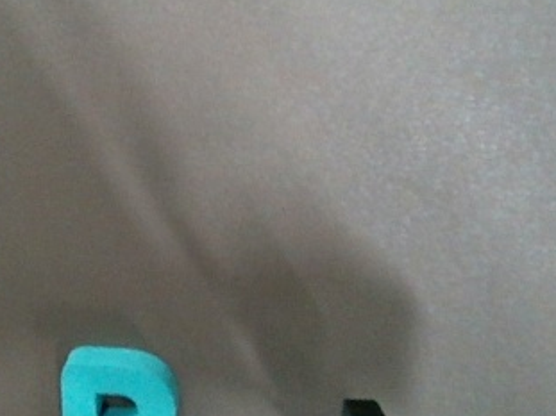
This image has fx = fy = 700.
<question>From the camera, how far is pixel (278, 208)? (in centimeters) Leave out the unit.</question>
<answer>14.2</answer>
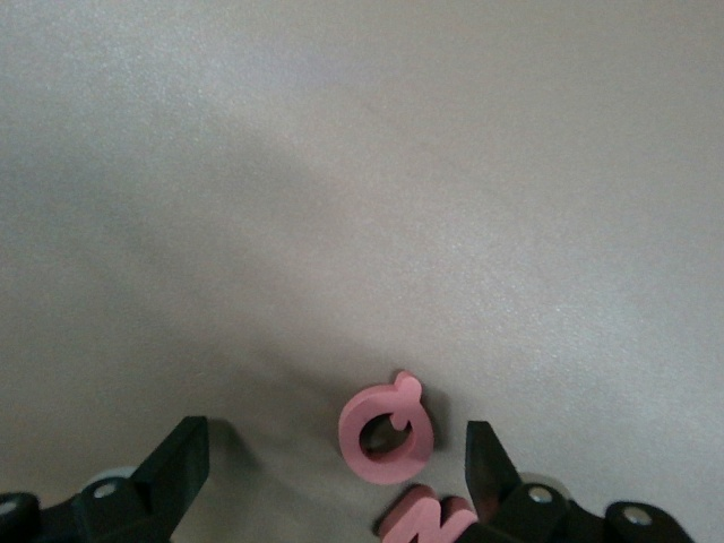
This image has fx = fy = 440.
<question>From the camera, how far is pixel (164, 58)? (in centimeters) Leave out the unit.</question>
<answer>13.8</answer>
